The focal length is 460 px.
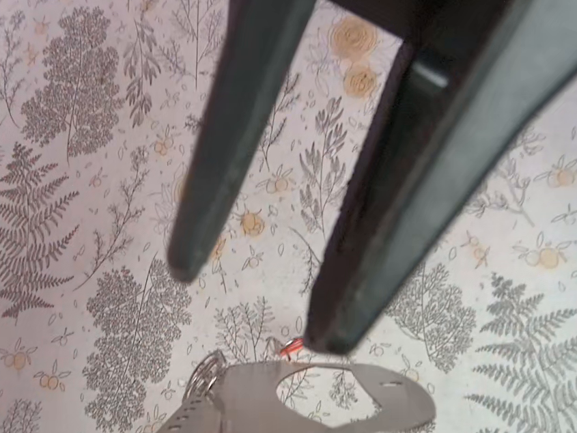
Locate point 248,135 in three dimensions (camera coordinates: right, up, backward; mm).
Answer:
(-5, 9, -55)

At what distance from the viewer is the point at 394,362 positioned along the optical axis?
336 mm

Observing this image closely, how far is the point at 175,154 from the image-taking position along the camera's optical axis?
1.296ft

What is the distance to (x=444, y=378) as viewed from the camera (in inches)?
13.06

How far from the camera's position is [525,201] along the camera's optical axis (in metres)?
0.364

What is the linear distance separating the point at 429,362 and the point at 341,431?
0.250ft

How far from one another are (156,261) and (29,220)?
0.431 ft

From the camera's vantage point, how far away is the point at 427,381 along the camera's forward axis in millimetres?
332

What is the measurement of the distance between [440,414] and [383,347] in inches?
2.10

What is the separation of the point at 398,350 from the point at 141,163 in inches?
9.97

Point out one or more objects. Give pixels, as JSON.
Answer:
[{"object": "keyring", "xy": [248, 411]}]

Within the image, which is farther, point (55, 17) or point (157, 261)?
point (55, 17)

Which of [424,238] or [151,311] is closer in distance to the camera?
[424,238]

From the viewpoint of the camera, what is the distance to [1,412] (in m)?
0.339

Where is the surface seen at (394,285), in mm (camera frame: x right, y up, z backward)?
(13, -8, -59)

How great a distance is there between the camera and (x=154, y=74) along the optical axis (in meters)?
0.420

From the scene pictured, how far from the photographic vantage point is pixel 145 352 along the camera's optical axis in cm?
34.7

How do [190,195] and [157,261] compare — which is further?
[157,261]
